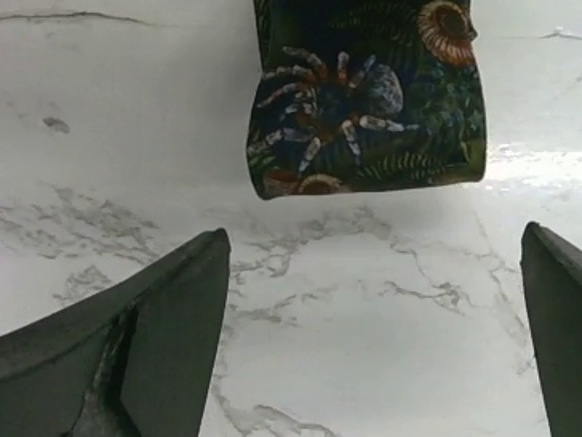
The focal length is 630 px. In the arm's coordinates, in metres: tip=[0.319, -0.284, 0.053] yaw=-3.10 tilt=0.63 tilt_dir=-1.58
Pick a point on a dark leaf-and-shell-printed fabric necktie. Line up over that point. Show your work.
Dark leaf-and-shell-printed fabric necktie: at (368, 103)
Where the gripper would land: (370, 191)
Gap right in the picture ~ -0.001 m
Gap up in the picture ~ 0.034 m
Picture right, in the arm's axes = (cos(yaw), sin(yaw)) = (cos(-3.10), sin(-3.10)) = (-0.999, -0.042)
Picture up, in the arm's axes = (-sin(yaw), cos(yaw)) = (0.042, -0.999)
Move = gap right * picture right + gap up * picture up = -0.001 * (-0.999, -0.042) + 0.034 * (0.042, -0.999) = (0.002, -0.034) m
New position = tip + move = (0.319, -0.284) + (0.002, -0.034) = (0.321, -0.318) m
Distance to move = sqrt(0.002**2 + (-0.034)**2) = 0.034 m
Lined up before the move (within 0.02 m)? 0.034 >= 0.02, so no
